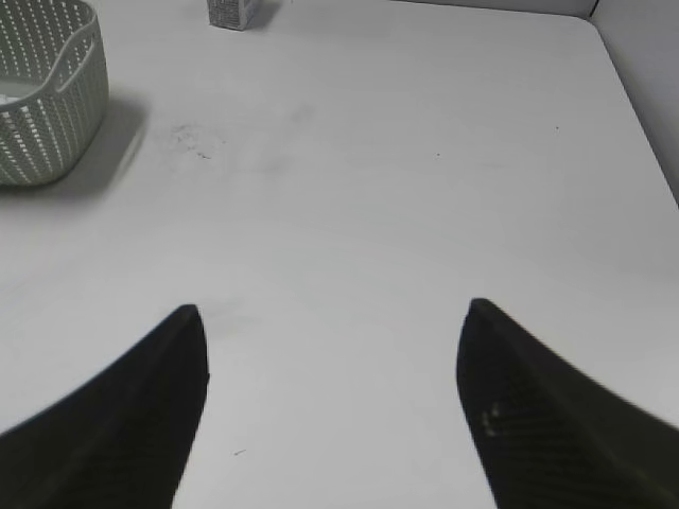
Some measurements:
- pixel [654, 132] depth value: 54 cm.
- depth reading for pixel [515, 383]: 9 cm.
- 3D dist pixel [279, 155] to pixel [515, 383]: 38 cm.
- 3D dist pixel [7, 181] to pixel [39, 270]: 8 cm.
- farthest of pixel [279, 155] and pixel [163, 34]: Pixel [163, 34].
